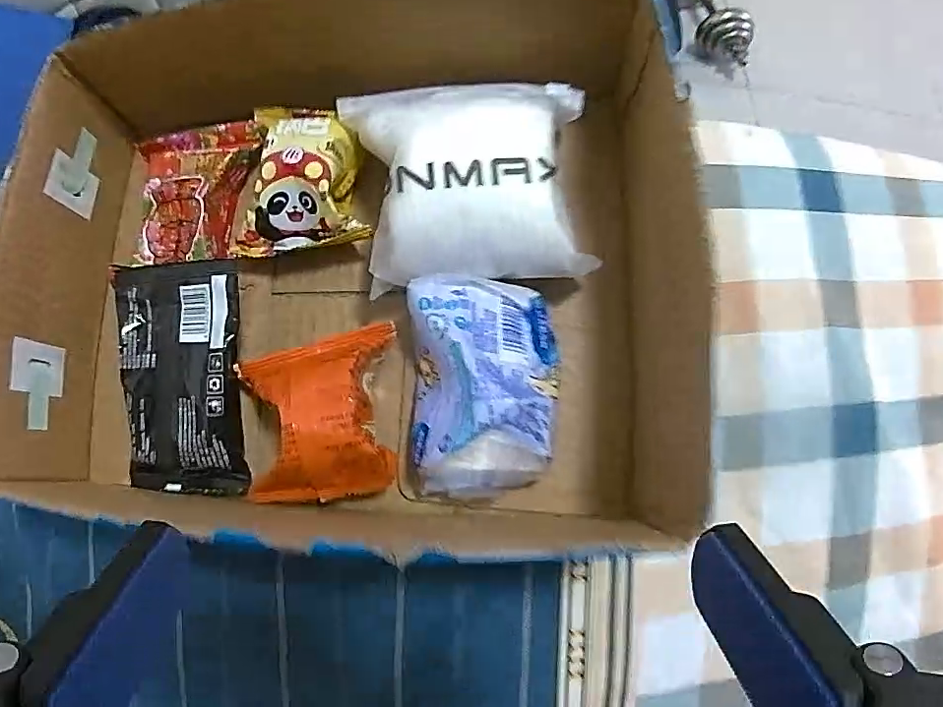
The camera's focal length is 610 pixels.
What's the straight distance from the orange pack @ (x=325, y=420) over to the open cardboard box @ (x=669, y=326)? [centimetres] around 15 cm
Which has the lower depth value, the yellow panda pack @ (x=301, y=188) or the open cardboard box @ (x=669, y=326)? the open cardboard box
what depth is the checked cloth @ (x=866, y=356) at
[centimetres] around 28 cm
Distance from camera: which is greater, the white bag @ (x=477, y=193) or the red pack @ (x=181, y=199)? the red pack
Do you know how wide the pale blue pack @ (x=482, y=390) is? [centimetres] around 7 cm
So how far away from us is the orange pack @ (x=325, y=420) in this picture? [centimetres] around 27 cm
